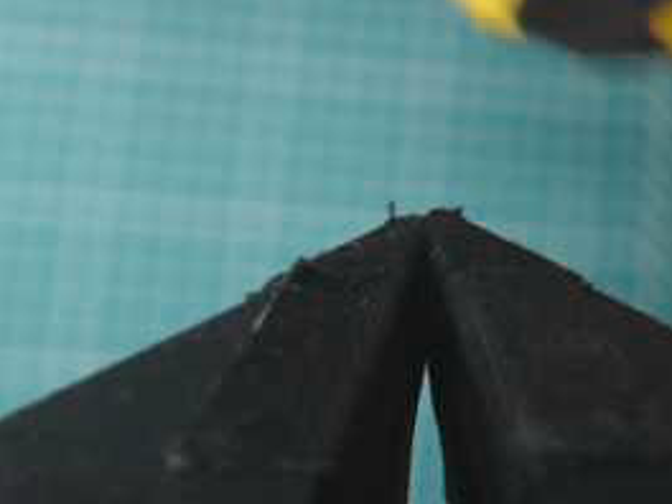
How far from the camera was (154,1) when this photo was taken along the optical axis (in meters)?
0.485

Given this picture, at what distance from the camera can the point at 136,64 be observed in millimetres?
482

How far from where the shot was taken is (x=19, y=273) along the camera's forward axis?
47.4 cm

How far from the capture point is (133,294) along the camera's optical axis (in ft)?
1.565

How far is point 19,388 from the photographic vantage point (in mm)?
467

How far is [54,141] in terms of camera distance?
477 millimetres

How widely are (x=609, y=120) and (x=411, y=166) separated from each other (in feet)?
0.205

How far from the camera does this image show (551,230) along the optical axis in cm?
49.0

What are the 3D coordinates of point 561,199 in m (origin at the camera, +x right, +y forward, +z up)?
(0.067, 0.492, 0.016)

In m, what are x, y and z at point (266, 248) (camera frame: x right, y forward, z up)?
(-0.020, 0.480, 0.001)

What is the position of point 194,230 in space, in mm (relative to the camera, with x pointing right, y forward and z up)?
(-41, 481, 6)

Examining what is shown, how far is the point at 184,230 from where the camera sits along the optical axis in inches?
18.91

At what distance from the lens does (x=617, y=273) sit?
490 millimetres
